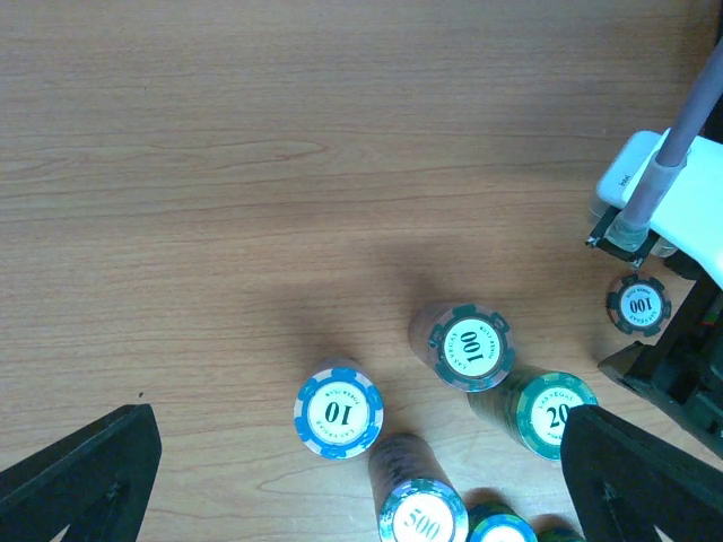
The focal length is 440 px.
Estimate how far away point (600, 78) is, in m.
0.287
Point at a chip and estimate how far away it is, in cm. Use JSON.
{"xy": [638, 305], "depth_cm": 27.2}
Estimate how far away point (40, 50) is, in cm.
27.5
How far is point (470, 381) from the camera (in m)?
0.199
